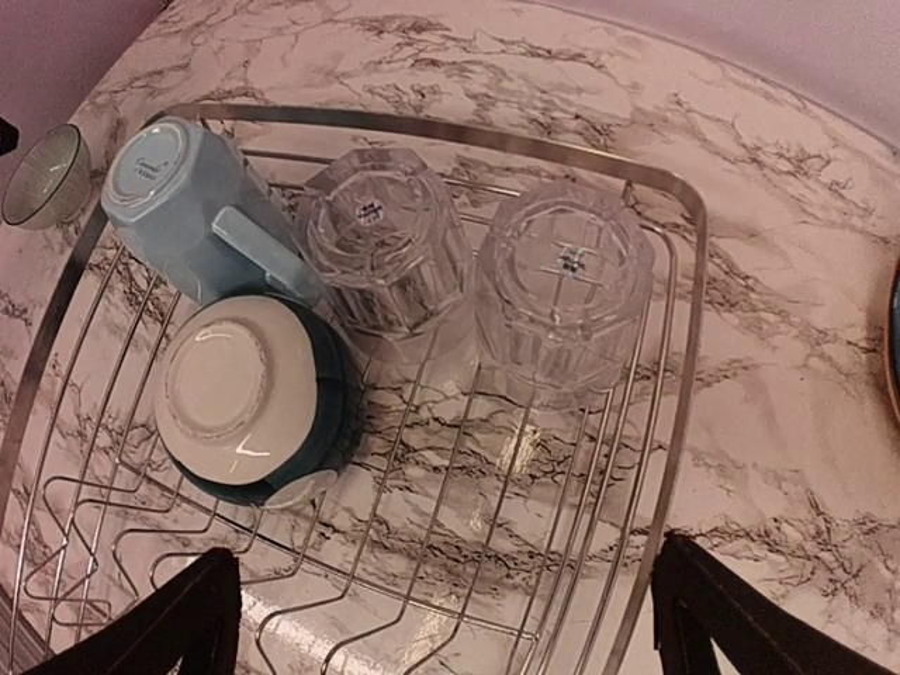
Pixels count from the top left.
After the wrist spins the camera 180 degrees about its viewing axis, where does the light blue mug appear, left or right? right
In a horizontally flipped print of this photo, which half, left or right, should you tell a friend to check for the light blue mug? right
